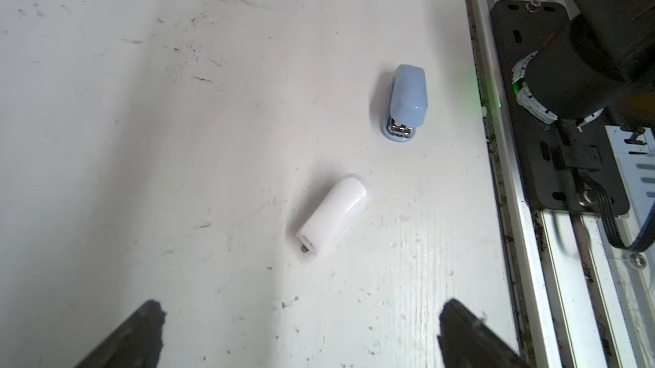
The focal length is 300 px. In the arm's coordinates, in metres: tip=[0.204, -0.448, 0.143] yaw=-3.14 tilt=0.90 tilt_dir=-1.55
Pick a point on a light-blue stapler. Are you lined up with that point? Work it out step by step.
Light-blue stapler: pixel (406, 103)
Spot straight below the gripper: (302, 301)
Error right in the image ≈ 0.081 m
Error up in the image ≈ 0.127 m
Image right, in the arm's axes = (cos(yaw), sin(yaw)) = (cos(-3.14), sin(-3.14)) = (-1.000, -0.002)
Image up, in the arm's axes = (-sin(yaw), cos(yaw)) = (0.002, -1.000)
Move = error right × image right + error up × image up = 0.081 × (-1.000, -0.002) + 0.127 × (0.002, -1.000) = (-0.081, -0.127) m
Goal = tip + move = (0.204, -0.448) + (-0.081, -0.127) = (0.123, -0.575) m
Length of the move = √((-0.081)² + (-0.127)²) = 0.151 m
Lined up (within 0.02 m)? 0.151 ≥ 0.02, so no
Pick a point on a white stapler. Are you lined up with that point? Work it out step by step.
White stapler: pixel (332, 217)
Spot straight below the gripper: (302, 301)
Error right in the image ≈ 0.021 m
Error up in the image ≈ 0.049 m
Image right, in the arm's axes = (cos(yaw), sin(yaw)) = (cos(-3.14), sin(-3.14)) = (-1.000, -0.002)
Image up, in the arm's axes = (-sin(yaw), cos(yaw)) = (0.002, -1.000)
Move = error right × image right + error up × image up = 0.021 × (-1.000, -0.002) + 0.049 × (0.002, -1.000) = (-0.021, -0.049) m
Goal = tip + move = (0.204, -0.448) + (-0.021, -0.049) = (0.183, -0.497) m
Length of the move = √((-0.021)² + (-0.049)²) = 0.053 m
Lined up (within 0.02 m)? 0.053 ≥ 0.02, so no
